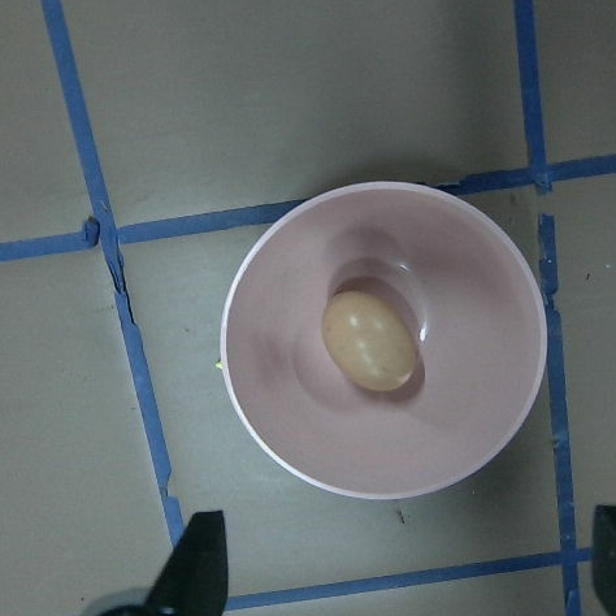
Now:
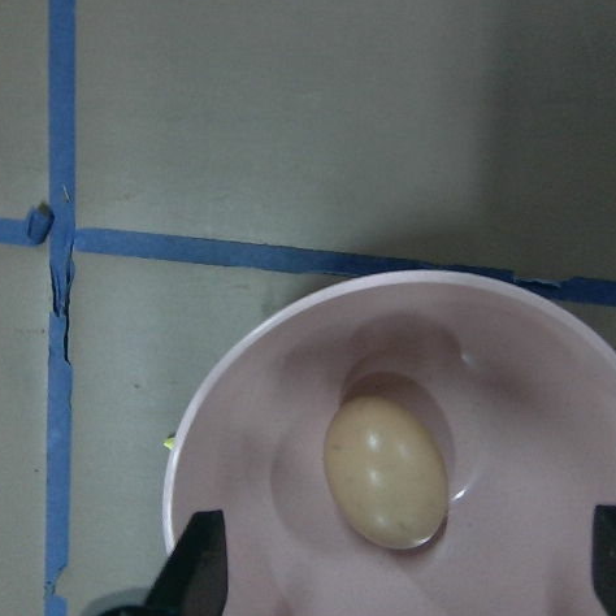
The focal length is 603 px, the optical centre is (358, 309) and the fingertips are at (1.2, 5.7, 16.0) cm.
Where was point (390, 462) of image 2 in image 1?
[368, 331]
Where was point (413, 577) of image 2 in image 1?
[408, 410]
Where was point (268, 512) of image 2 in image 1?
[298, 389]
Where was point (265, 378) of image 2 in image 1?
[270, 297]
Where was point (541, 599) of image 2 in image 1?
[494, 401]
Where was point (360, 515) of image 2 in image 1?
[359, 372]
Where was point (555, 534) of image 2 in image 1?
[493, 356]
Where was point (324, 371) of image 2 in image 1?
[310, 283]
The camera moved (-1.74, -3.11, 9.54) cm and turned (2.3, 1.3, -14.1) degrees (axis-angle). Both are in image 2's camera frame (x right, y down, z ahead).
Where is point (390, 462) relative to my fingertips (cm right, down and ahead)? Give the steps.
Match in image 1: (368, 331)
Lens distortion: small
Corrected for the turn = (368, 331) rotated by (-2.3, -1.3, 14.1) degrees = (346, 355)
Shift in y = 355 - 462 = -107 px
Pixels from centre = 355 - 309 = 46 px
Depth = (focal length · move down - pixels from centre · move ahead) / shift = (603 · (-3.11) - 46 · 9.54) / (-107) = (-1875.33 - 438.84) / (-107) = -2314.17 / (-107) = 21.6 cm
Right of the camera = (x - centre x) · depth / focal length = (390 - 358) · 21.6 / 603 = 1.1 cm
Down from the camera = (y - centre y) · depth / focal length = (462 - 309) · 21.6 / 603 = 5.5 cm
From the fingertips = (right, down, depth) - fingertips = (1.1, 5.5, 21.6) - (1.2, 5.7, 16.0) = (-0.1, -0.2, 5.6) cm
Between the fingers? no
